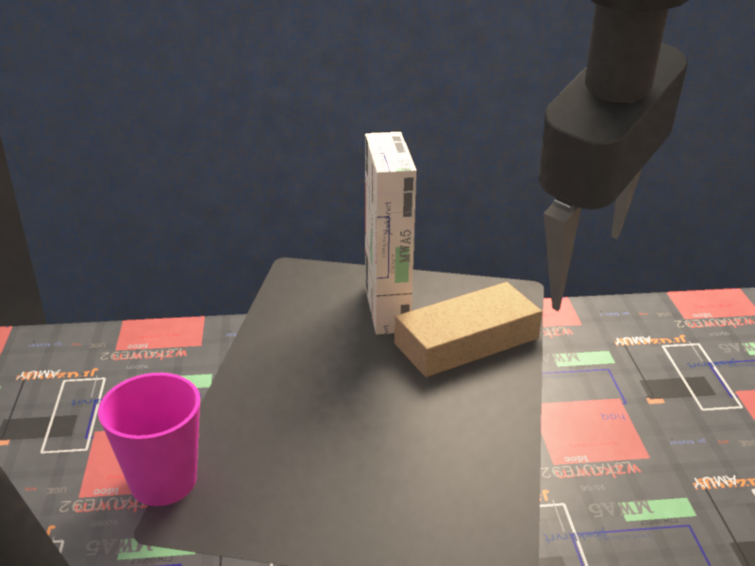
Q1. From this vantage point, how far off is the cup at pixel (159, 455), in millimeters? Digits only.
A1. 637

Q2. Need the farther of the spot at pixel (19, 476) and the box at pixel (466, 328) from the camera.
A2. box at pixel (466, 328)

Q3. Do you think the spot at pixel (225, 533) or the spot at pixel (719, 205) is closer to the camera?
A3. spot at pixel (225, 533)

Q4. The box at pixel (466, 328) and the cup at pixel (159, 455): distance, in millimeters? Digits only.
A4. 316

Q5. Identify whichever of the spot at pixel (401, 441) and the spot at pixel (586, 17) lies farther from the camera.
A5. spot at pixel (586, 17)

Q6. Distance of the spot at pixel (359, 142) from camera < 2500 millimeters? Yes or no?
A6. yes

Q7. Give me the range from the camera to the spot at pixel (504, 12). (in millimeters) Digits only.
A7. 1101

